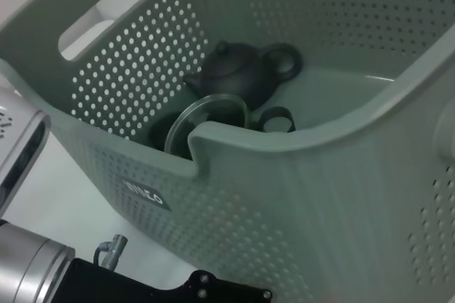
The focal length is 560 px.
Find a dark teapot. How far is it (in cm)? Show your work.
Location: (241, 69)
Edges: (219, 42), (270, 97)
Apparent size = sqrt((270 - 219)**2 + (97 - 42)**2) = 75 px
Actual size ~ 7.5 cm
Depth = focal length * actual size / apparent size = 560 * 7.5 / 75 = 56.0 cm
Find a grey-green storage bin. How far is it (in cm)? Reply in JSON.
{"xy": [345, 214], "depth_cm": 25.3}
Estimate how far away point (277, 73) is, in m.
0.574
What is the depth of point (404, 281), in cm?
30.2
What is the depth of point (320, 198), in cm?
24.5
